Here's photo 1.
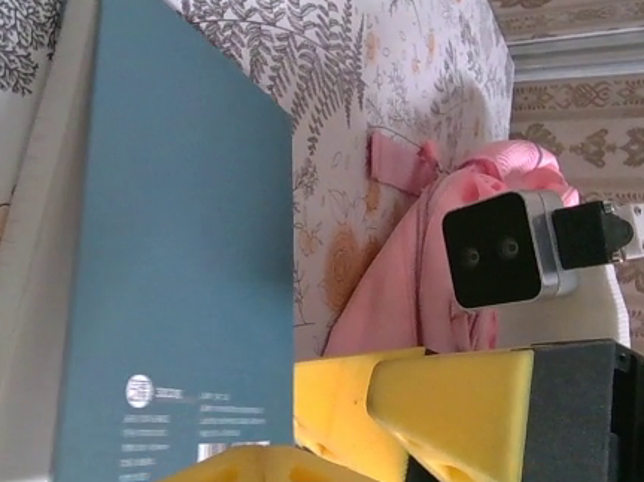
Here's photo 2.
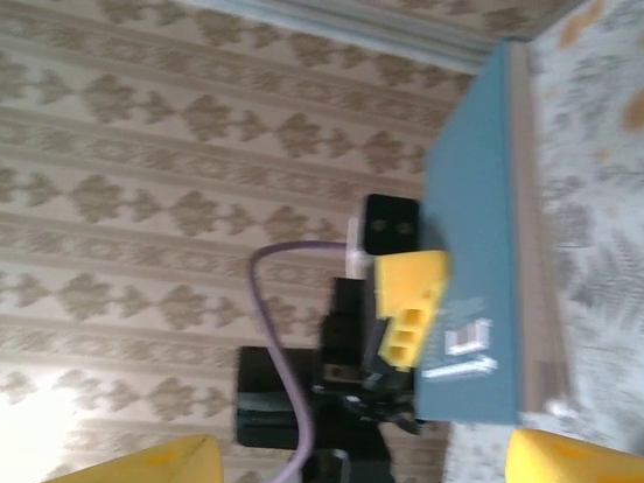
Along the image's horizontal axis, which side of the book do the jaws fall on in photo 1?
right
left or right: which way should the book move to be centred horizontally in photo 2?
left
